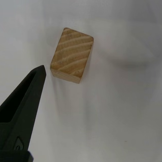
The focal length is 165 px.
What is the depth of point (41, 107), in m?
0.18
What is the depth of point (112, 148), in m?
0.21
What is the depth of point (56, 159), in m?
0.24
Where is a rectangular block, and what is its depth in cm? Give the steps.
Location: (71, 55)
Endpoints: (55, 50), (87, 61)
Apparent size = sqrt((87 - 55)**2 + (61 - 50)**2) = 34 px
Physical size ~ 2.6 cm
Depth = focal length * physical size / apparent size = 165 * 2.6 / 34 = 12.6 cm
